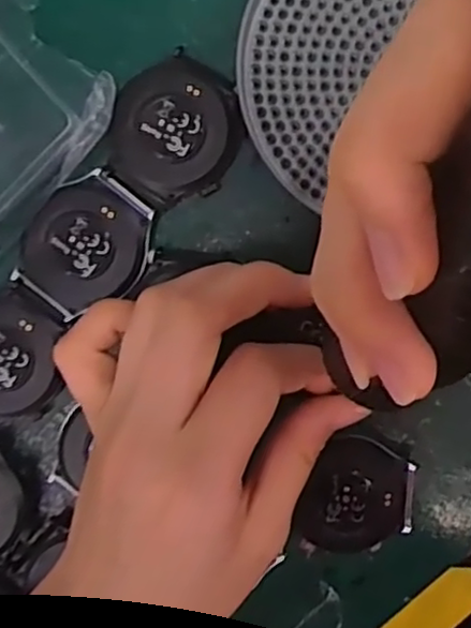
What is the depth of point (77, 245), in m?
0.250
